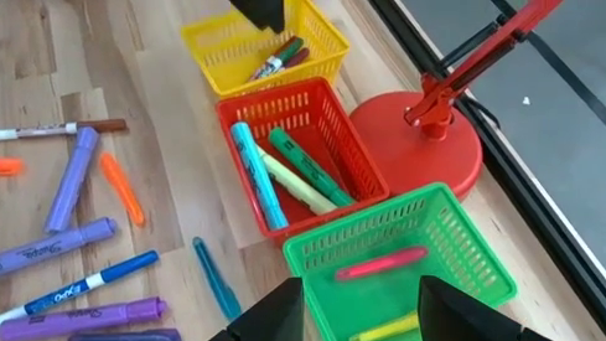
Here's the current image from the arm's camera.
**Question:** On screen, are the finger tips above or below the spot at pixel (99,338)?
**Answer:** Above

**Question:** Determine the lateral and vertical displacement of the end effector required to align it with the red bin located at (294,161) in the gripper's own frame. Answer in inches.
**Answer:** left: 1.8; down: 1.1

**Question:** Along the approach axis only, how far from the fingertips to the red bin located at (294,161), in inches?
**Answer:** 11.8

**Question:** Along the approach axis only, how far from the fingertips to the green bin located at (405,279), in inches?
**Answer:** 8.9

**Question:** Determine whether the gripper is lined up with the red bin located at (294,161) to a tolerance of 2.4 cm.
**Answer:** No

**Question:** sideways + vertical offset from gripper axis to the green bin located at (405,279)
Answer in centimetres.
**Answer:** right: 6.0; down: 12.0

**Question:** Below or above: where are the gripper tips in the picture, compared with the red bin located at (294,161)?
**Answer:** Below

